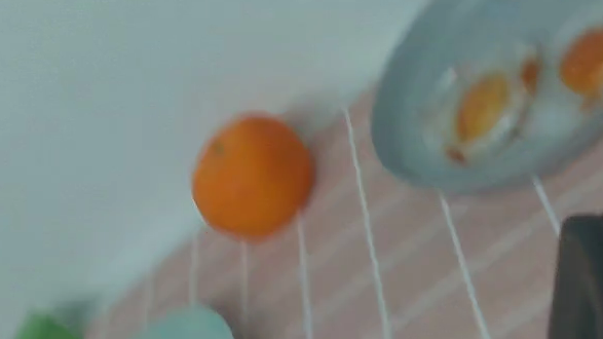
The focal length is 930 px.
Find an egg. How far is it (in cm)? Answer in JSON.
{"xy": [475, 111], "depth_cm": 48.9}
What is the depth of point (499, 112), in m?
0.474
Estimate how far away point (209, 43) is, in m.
0.616
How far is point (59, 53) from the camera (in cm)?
61.4
